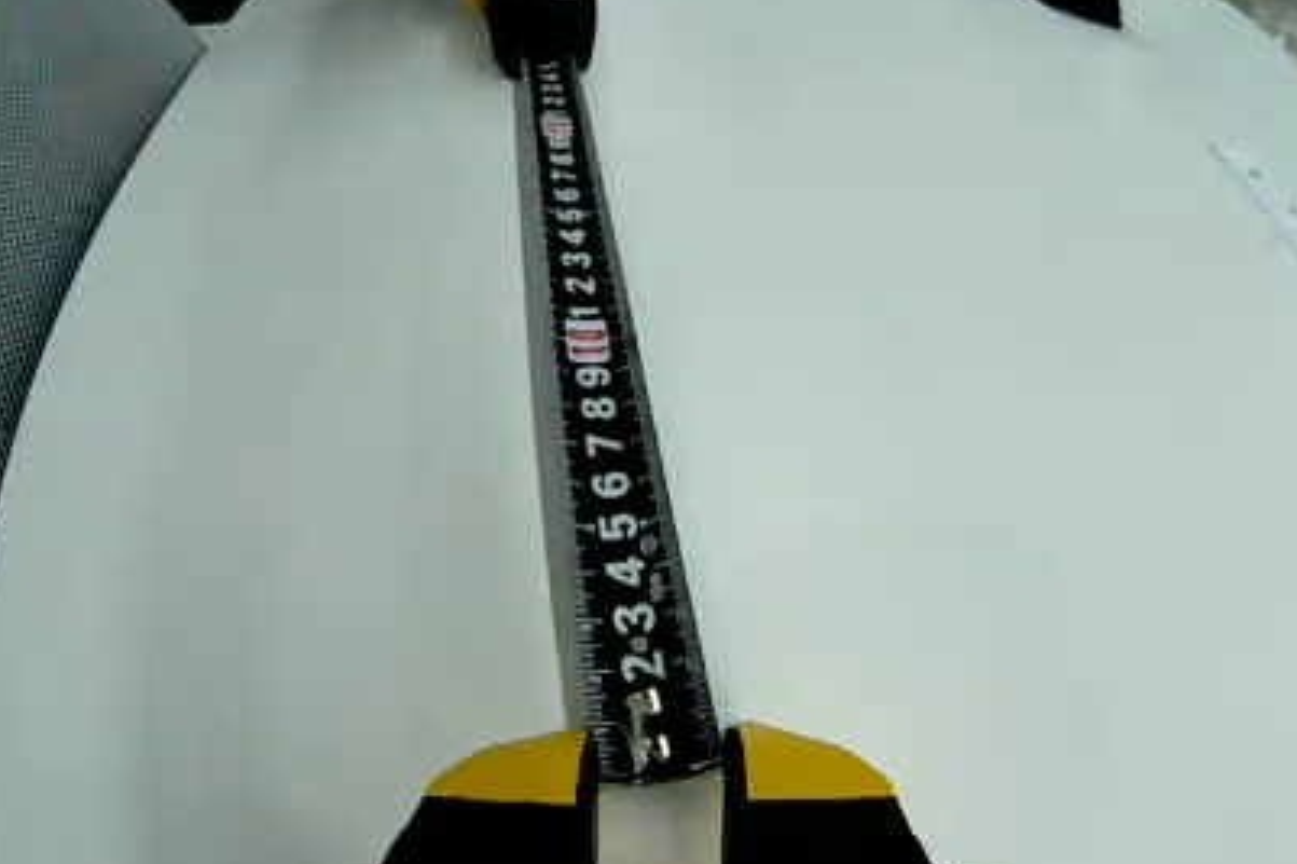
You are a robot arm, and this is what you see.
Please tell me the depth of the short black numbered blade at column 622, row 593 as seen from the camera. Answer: Approximately 13.6 cm.
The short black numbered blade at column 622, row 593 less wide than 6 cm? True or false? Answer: True
